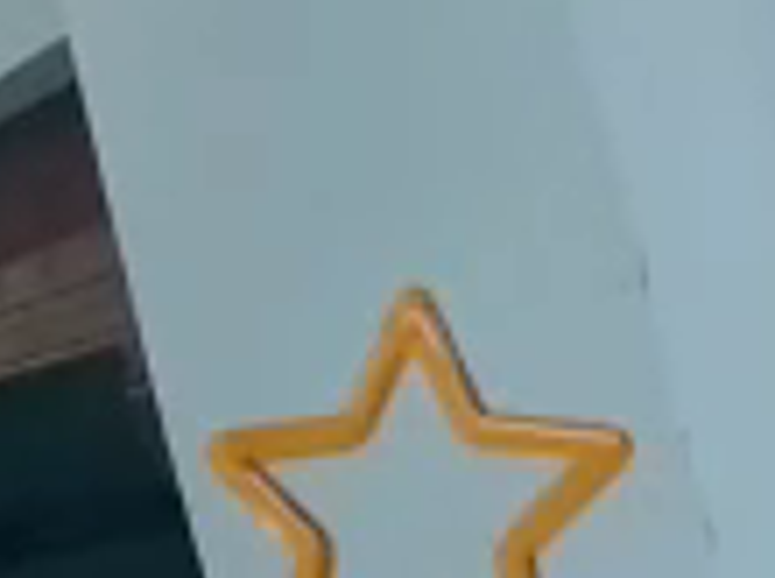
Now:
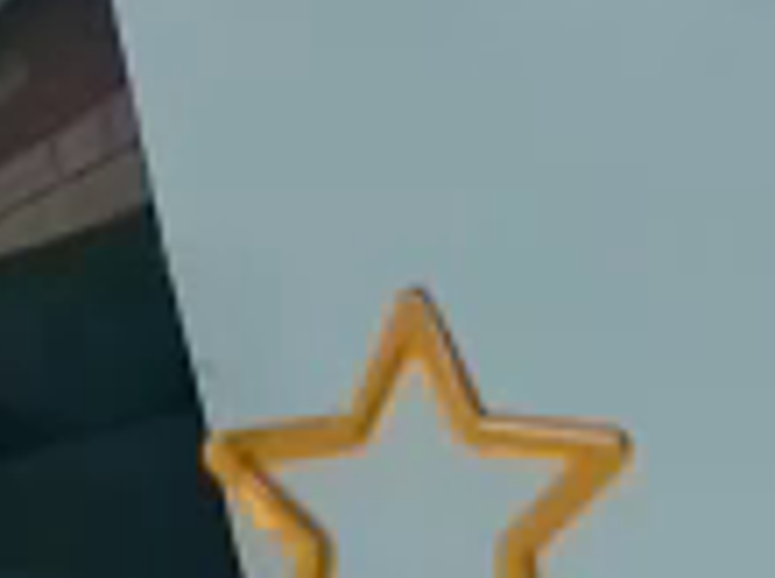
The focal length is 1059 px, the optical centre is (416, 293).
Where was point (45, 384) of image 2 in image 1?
[22, 505]
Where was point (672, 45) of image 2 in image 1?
[573, 306]
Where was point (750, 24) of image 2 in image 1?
[625, 298]
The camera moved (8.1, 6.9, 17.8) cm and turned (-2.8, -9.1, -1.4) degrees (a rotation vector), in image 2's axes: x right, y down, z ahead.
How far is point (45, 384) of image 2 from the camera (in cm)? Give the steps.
Same point in image 1: (22, 505)
Lens distortion: too large to triangulate
Depth ≈ 82.4 cm
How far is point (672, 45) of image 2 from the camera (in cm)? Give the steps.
Same point in image 1: (573, 306)
Lens distortion: small
Without the rotation = (573, 306) rotated by (2.8, 9.1, 1.4) degrees = (751, 260)
Shift in y = 260 − 45 = 215 px
Pixels from centre = 260 − 293 = -33 px
Depth = (focal length × move down − pixels from centre × move ahead) ÷ shift = (1059 × 6.9 − (-33) × 17.8) ÷ 215 = (7307.1 − (-587.4)) ÷ 215 = 7894.5 ÷ 215 = 36.7 cm
